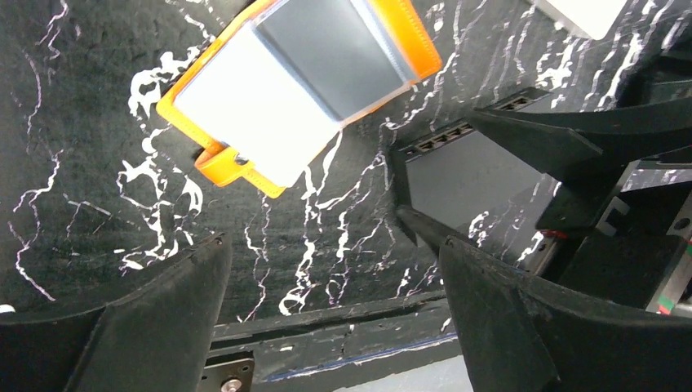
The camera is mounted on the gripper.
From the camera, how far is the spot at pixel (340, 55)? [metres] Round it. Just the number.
0.21
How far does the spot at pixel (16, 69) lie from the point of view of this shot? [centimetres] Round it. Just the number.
18
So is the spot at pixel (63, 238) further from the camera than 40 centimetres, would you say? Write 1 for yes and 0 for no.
0
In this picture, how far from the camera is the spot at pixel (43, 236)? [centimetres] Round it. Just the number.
22
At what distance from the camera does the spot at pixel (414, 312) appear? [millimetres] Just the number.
452
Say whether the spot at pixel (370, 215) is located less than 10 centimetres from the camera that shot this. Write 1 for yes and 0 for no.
0
